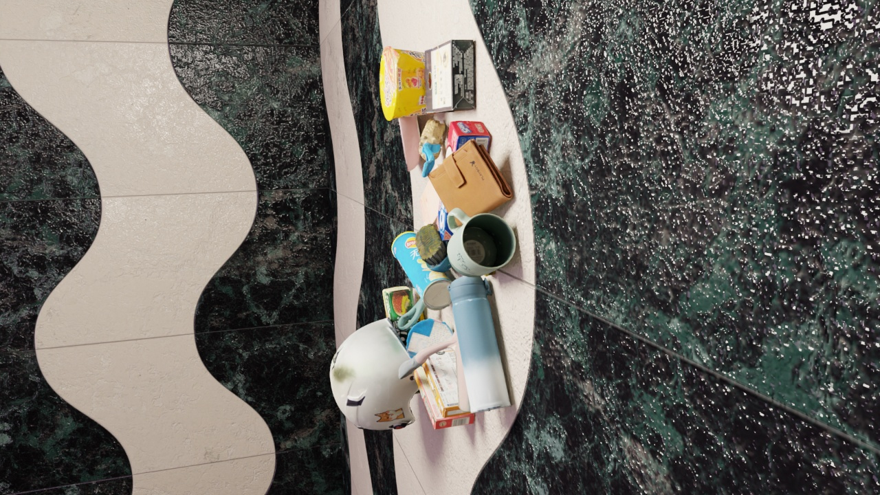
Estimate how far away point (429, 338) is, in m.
1.246
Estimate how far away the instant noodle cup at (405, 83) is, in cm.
119.9
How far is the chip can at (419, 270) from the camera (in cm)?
128.1
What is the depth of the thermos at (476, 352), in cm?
101.7
